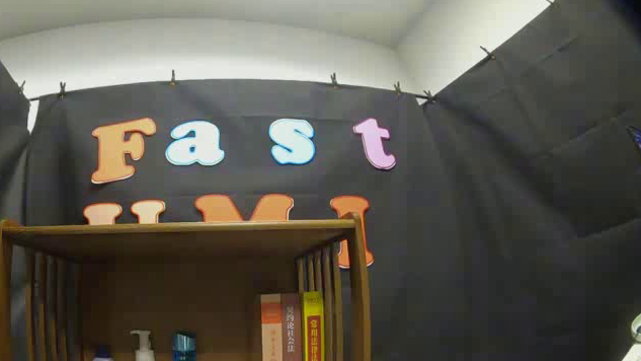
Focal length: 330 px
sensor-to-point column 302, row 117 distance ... 153 centimetres
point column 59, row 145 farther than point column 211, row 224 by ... 66 centimetres
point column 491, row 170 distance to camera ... 147 centimetres
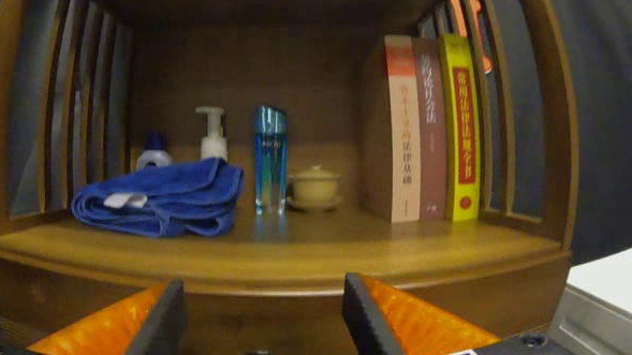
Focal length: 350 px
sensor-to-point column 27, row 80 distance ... 70 centimetres
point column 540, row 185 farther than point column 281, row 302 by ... 82 centimetres
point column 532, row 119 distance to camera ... 106 centimetres
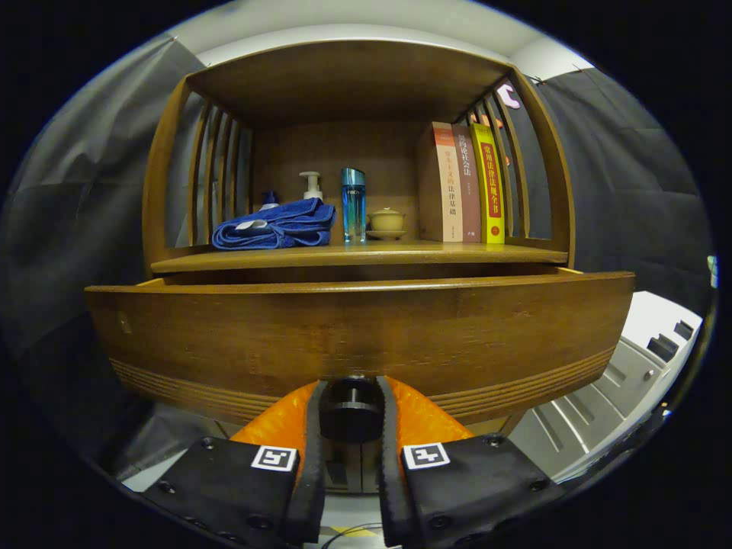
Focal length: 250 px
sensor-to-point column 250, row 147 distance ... 53 centimetres
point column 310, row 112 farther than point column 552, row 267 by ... 23 centimetres
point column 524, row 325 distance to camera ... 15 centimetres
